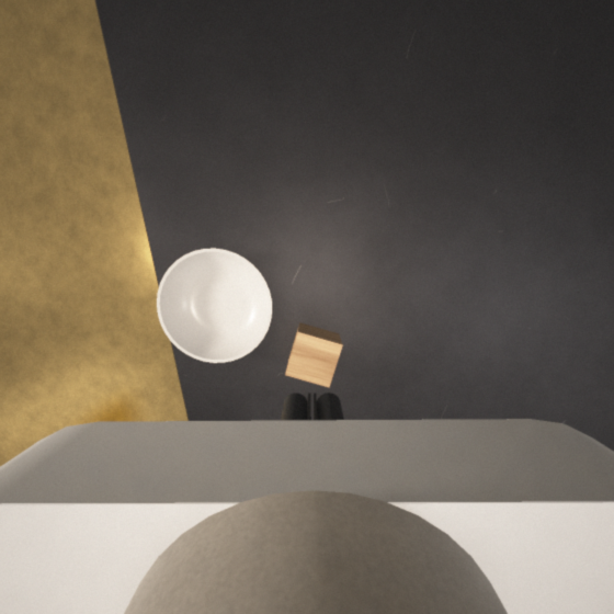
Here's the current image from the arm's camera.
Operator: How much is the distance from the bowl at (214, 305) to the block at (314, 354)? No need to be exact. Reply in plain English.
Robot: approx 12 centimeters
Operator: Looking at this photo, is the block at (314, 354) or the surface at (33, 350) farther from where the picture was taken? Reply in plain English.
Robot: The surface at (33, 350) is more distant.
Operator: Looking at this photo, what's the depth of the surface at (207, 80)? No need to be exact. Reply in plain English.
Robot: The depth is 31 centimeters.
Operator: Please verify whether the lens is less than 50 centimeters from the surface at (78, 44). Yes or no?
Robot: no
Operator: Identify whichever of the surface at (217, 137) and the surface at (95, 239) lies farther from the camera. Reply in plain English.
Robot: Looks like the surface at (95, 239).
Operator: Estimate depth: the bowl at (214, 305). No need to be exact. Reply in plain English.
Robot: I'd say 35 centimeters.
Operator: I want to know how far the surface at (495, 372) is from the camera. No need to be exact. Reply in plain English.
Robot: Somewhere near 36 centimeters.
